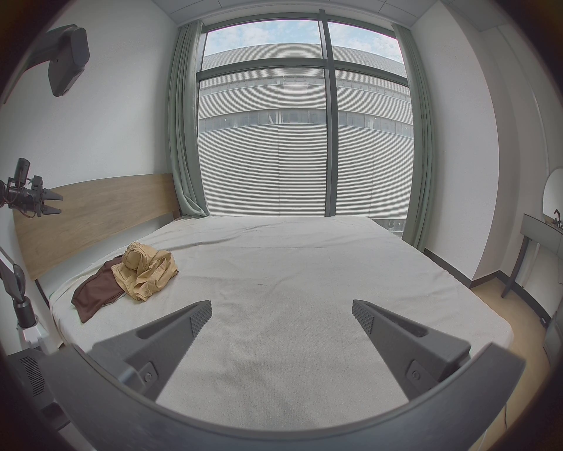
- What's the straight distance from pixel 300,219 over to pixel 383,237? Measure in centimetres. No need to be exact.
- approx. 68 centimetres
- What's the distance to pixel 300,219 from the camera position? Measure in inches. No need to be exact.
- approx. 52 inches
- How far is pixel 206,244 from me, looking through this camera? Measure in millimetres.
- approx. 844 millimetres
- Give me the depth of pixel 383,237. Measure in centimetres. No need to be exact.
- approx. 90 centimetres
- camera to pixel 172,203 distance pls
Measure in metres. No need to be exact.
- approx. 1.35 metres
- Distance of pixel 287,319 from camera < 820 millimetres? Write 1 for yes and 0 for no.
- 1
